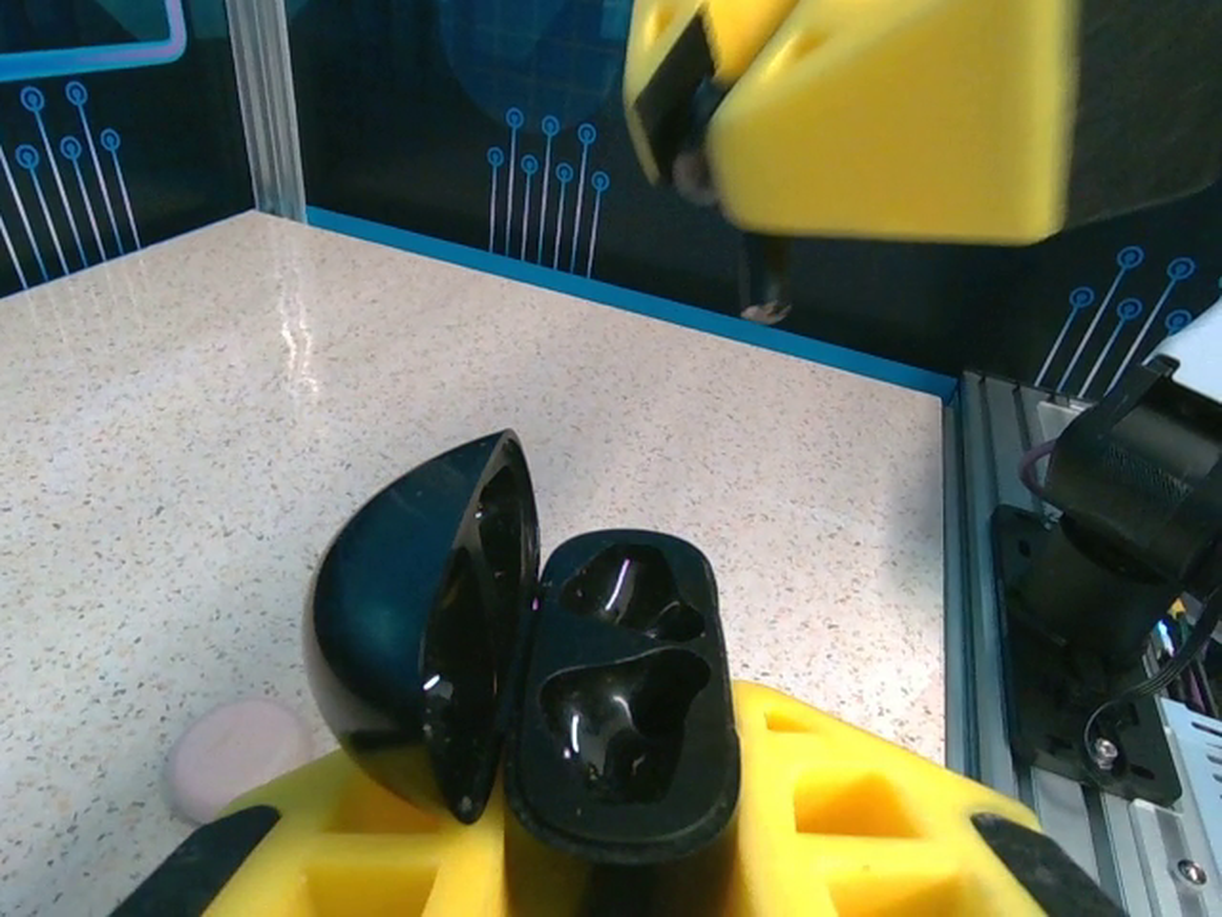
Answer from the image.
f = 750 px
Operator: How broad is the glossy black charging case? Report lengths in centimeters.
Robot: 4.0 cm.
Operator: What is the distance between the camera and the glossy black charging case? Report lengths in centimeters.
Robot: 6.1 cm.
